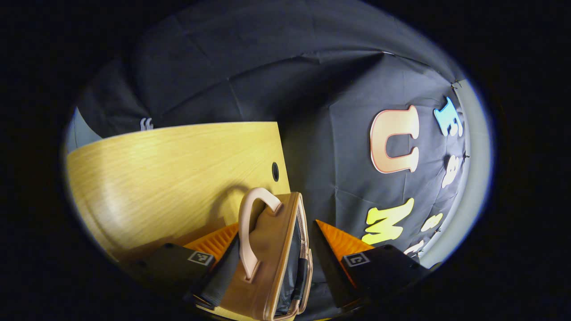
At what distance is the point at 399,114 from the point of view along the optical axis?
34.6cm

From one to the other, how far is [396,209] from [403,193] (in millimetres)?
99

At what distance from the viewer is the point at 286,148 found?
18.44 inches

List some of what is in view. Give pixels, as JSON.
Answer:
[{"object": "tan shell", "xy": [272, 249]}]

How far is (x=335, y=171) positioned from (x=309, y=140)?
0.497 feet

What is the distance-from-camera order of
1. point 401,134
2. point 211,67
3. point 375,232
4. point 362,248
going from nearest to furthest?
1. point 362,248
2. point 211,67
3. point 401,134
4. point 375,232

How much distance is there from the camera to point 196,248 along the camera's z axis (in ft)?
0.23

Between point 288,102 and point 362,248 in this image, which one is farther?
point 288,102

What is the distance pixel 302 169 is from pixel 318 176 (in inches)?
2.47

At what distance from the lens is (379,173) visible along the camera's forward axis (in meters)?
0.44

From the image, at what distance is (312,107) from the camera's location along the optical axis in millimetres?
399

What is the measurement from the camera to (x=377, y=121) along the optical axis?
1.229 ft

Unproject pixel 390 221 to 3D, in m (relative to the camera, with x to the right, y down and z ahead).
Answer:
(0.531, 0.342, 0.507)

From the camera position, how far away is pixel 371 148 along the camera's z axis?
41.3cm

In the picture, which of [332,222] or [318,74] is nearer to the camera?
[318,74]

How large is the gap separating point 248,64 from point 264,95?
0.419ft

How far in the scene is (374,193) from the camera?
471 millimetres

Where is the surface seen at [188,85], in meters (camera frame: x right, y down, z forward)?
(-0.285, -0.254, 0.284)
